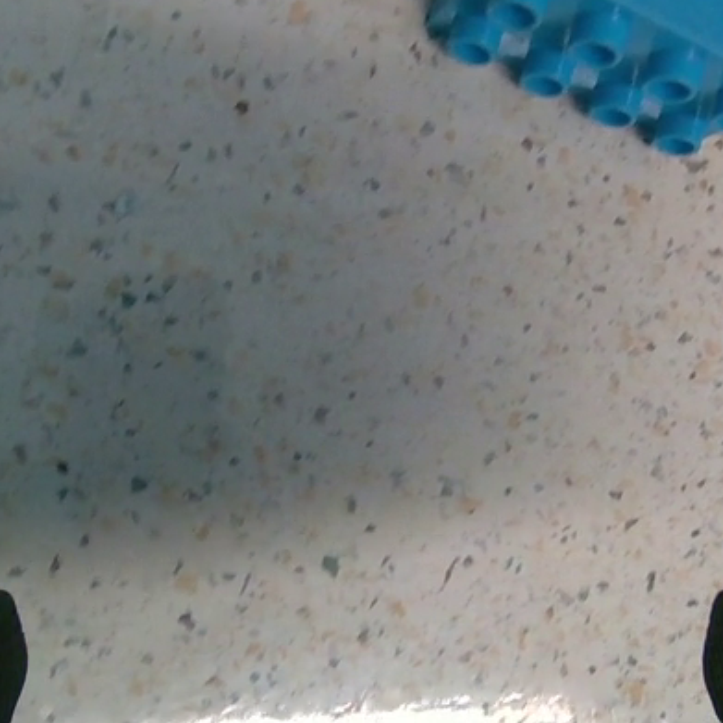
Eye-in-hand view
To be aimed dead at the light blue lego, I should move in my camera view up.
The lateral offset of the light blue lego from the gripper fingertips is 2.0 inches right.
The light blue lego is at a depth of 4.6 inches.
